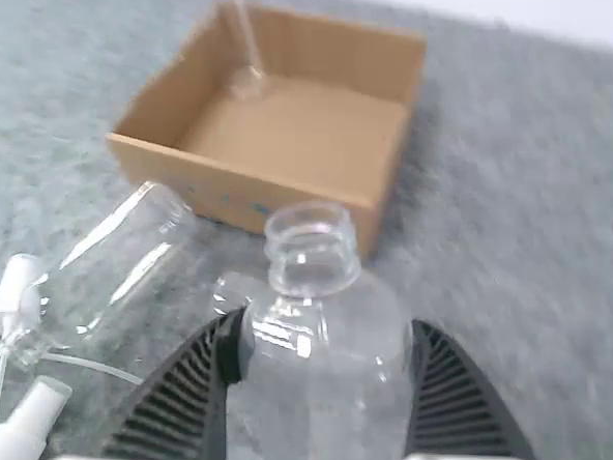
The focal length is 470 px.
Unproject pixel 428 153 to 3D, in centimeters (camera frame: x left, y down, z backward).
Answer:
(-8.6, -5.4, -32.7)

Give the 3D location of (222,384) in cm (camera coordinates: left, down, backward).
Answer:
(1.9, 3.4, -10.4)

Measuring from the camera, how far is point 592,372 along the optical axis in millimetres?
233

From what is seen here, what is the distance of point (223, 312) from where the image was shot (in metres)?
0.257

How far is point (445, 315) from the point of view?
0.253 m

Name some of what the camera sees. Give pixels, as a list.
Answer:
- clear bottle [314, 297]

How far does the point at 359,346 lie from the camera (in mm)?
111

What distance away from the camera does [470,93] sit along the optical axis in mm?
368

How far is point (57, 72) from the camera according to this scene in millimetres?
386

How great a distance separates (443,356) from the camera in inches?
4.15

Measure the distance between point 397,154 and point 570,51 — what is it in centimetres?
23.2

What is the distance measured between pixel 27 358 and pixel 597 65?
0.461 meters

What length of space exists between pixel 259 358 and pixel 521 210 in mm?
238

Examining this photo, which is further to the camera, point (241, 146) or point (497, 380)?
point (241, 146)

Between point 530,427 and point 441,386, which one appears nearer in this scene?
point 441,386

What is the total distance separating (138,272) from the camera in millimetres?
272

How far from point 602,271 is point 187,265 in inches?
9.51

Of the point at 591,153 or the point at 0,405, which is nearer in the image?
the point at 0,405
